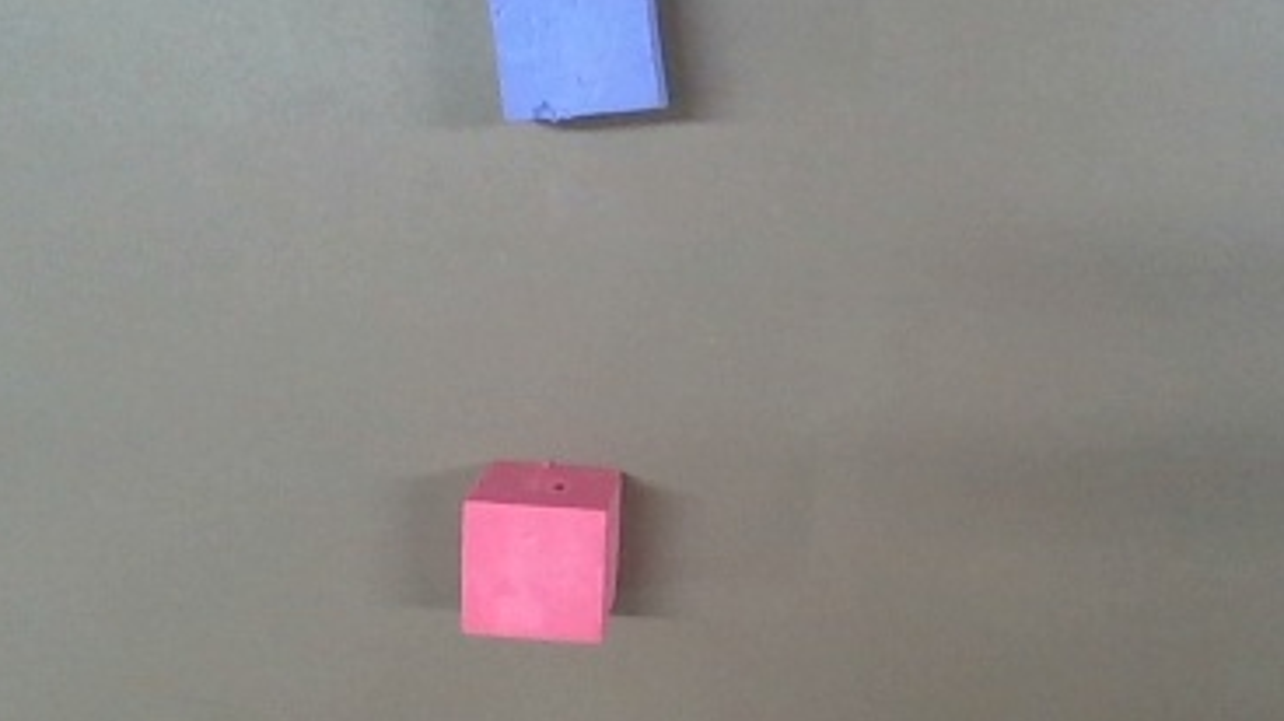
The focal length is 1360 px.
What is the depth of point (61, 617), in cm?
63.0
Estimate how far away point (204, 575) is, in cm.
62.7
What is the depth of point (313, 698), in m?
0.637
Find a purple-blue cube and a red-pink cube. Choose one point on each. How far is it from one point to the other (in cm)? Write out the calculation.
Purple-blue cube: pixel (572, 22), depth ≈ 52.6 cm
Red-pink cube: pixel (540, 547), depth ≈ 56.4 cm
Gap in the image plane ≈ 21.0 cm
Depth gap = 56.4 − 52.6 = 3.8 cm
Total distance = √(gap in the image plane² + depth gap²) = √(21.0² + 3.8²) = 21.3 cm
